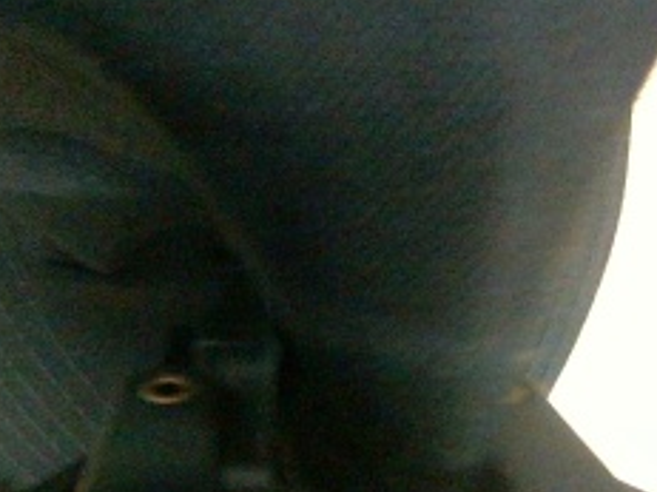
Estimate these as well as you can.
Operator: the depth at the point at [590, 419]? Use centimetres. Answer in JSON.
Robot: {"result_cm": 21.0}
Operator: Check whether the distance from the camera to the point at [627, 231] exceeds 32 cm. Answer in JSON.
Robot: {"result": false}
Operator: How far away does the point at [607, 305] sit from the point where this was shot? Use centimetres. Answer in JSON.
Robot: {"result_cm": 21.3}
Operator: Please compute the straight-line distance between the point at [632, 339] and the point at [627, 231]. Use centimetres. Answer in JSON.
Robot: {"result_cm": 3.5}
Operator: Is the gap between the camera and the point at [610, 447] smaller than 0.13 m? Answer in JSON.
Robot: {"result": false}
